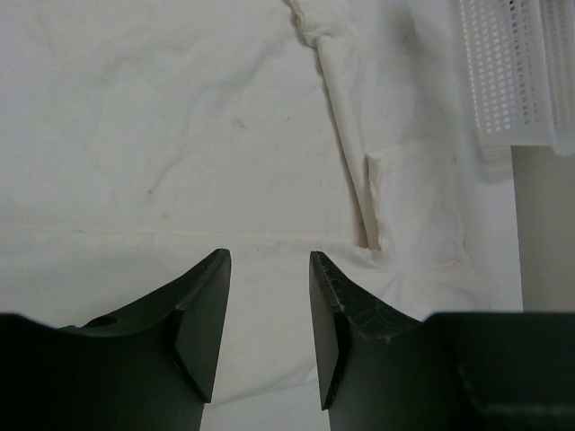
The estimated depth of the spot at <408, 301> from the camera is 39.0cm.
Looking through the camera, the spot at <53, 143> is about 18.6cm away.
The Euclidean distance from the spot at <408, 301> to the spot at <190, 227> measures 26.9cm.
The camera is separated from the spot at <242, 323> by 25.4cm.
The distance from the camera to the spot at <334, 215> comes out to 32.6cm.
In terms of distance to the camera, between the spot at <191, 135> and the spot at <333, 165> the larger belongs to the spot at <333, 165>.
